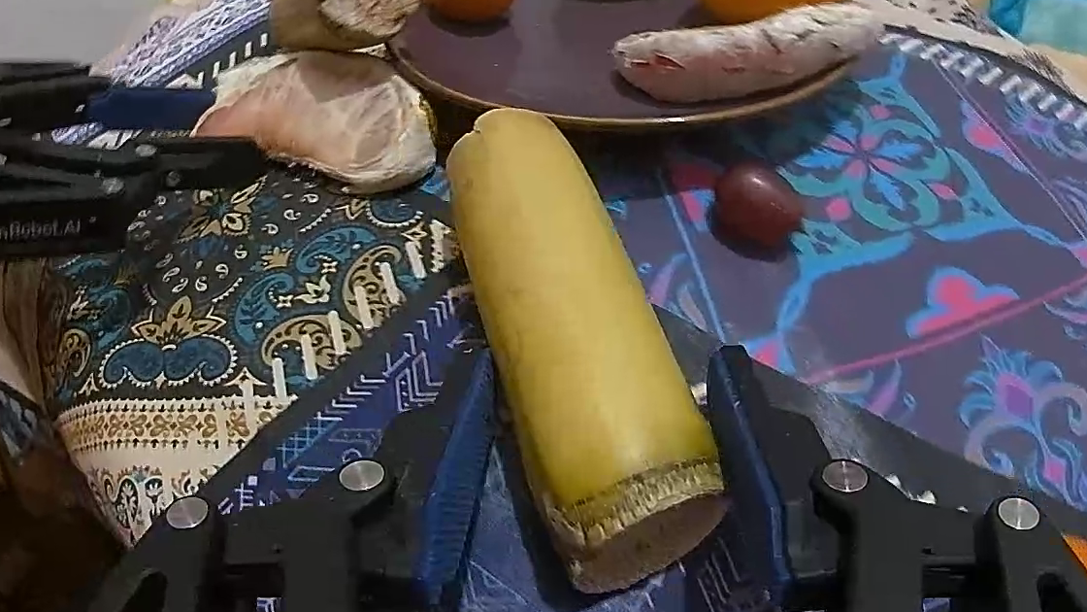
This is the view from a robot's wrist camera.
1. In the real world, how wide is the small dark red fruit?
2.5 centimeters
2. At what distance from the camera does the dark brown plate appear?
22.5 centimeters
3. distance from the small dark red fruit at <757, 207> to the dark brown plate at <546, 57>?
11.0 centimeters
